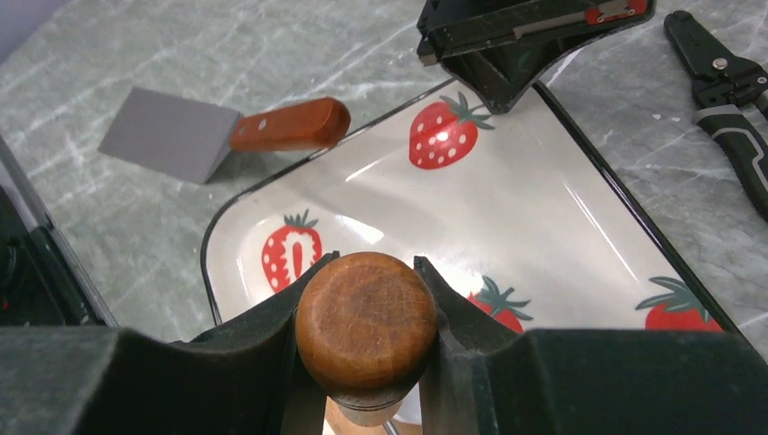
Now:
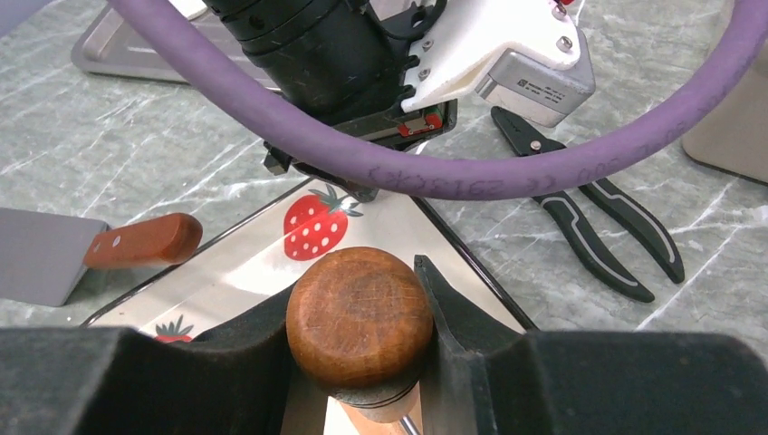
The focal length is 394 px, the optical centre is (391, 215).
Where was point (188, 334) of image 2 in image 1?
[314, 228]
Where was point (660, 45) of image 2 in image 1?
out of view
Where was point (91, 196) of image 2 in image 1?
[227, 86]
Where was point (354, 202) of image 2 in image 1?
[486, 114]
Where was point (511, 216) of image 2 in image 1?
[670, 145]
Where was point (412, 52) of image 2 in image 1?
out of view
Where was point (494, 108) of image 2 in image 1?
[670, 15]
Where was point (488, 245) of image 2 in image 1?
[636, 174]
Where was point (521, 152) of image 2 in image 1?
[697, 71]
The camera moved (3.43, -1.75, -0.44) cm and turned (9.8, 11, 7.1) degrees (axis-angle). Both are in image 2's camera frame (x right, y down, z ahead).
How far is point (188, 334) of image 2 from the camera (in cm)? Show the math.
Same point in image 1: (314, 228)
Lens distortion: small
With the camera's turn undone = (314, 228) rotated by (-9.8, -11, -7.1) degrees = (235, 315)
Disparity in x = 235 - 188 = 47 px
Pixels from centre = 235 - 391 = -156 px
Depth = (focal length * move right - pixels from centre * move ahead) / disparity = (394 * 3.43 - (-156) * (-0.44)) / 47 = (1351.42 - 68.64) / 47 = 1282.78 / 47 = 27.3 cm
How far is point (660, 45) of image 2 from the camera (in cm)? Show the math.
Same point in image 1: out of view, so can't triangulate
Estimated depth ≈ 33.5 cm
